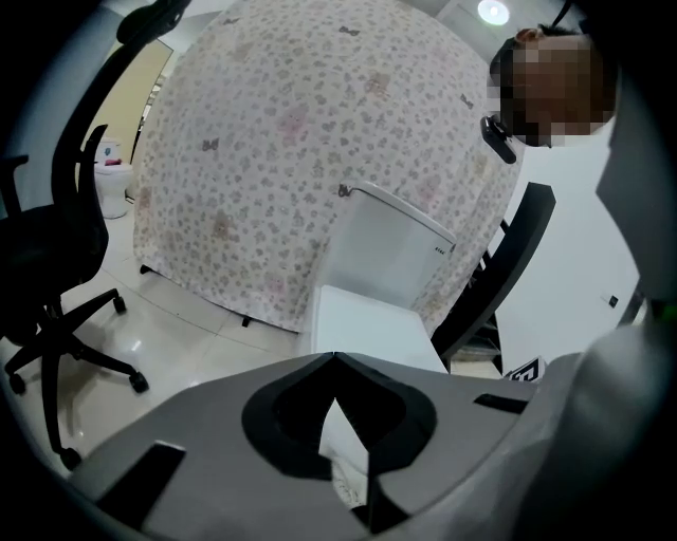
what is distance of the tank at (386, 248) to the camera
42.0 cm.
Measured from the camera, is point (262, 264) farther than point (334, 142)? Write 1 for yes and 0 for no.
1
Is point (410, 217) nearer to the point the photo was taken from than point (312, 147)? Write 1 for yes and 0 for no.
1
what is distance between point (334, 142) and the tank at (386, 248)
41.3 cm.
